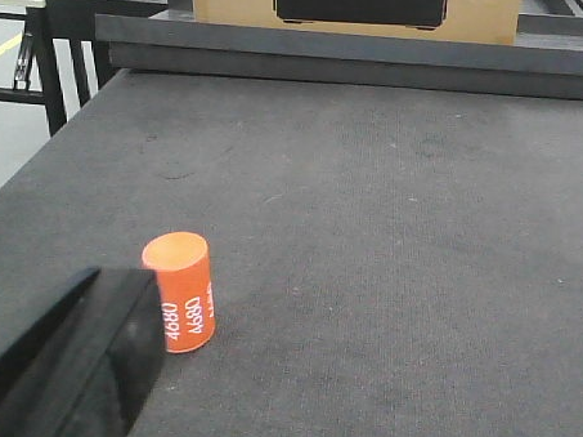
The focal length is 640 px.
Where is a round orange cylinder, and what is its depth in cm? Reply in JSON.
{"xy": [176, 255], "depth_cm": 46.0}
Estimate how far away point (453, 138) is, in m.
0.81
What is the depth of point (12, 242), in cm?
58.9
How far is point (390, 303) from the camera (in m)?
0.54
